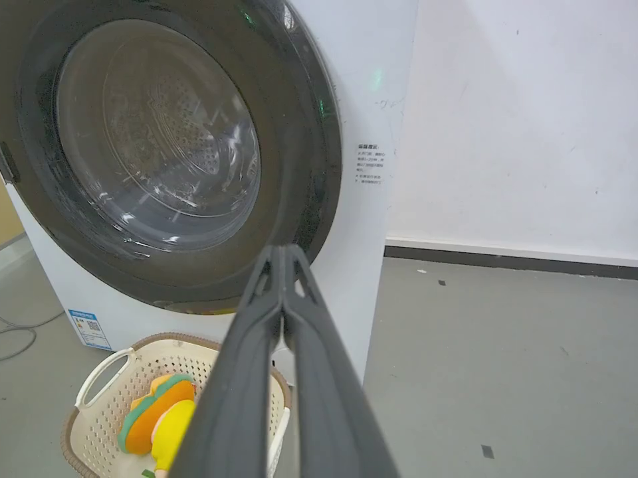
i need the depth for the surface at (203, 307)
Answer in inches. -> 19.3 inches
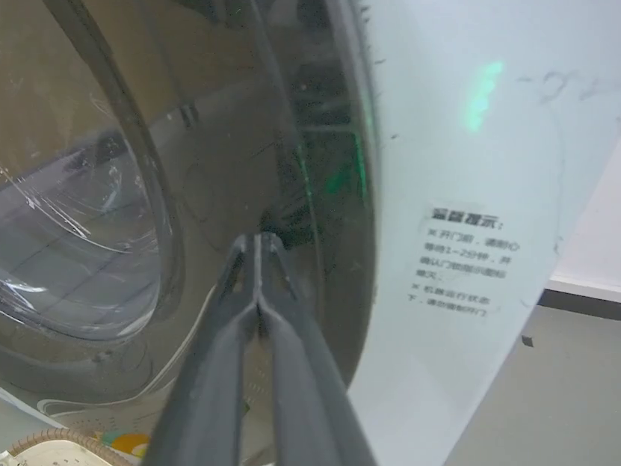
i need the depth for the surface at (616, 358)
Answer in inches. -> 27.1 inches
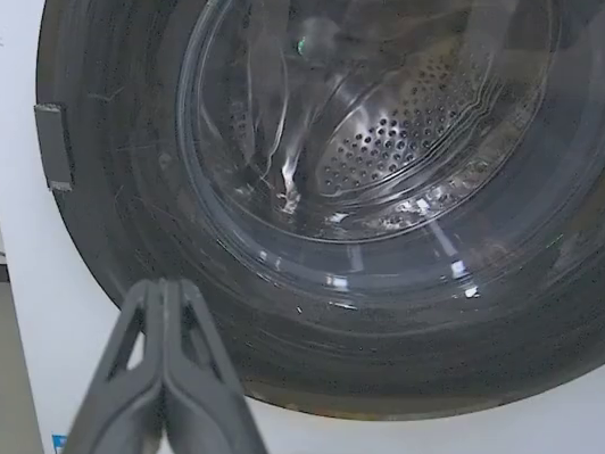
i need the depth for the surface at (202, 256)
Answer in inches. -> 18.0 inches
